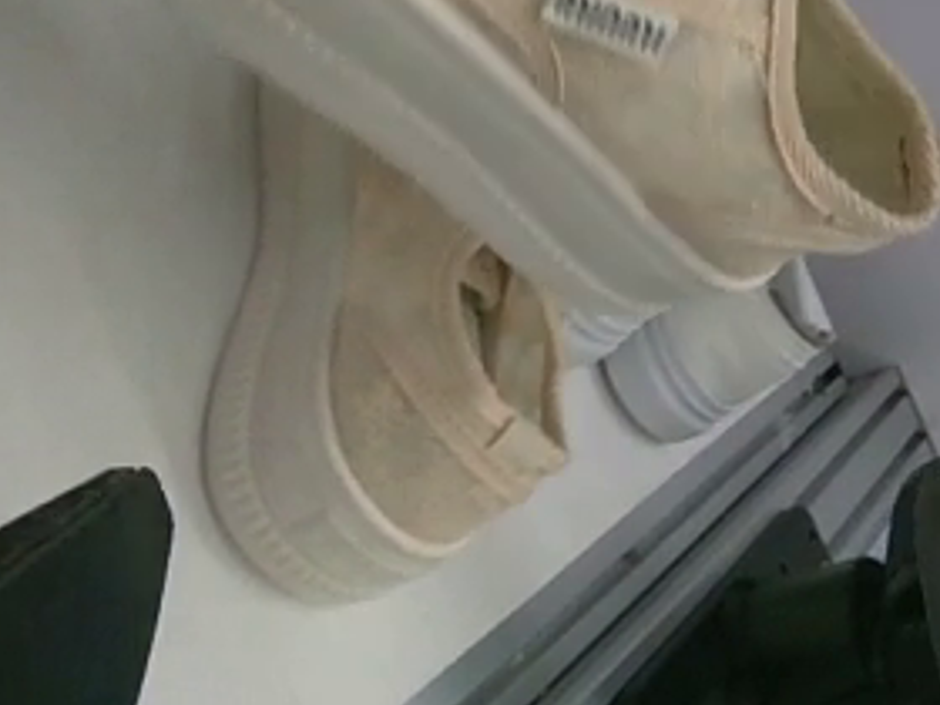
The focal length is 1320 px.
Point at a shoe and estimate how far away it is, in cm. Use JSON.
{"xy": [387, 387], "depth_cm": 34.7}
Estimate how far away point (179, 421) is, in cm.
36.7
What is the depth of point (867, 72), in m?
0.282
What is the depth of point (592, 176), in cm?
25.2
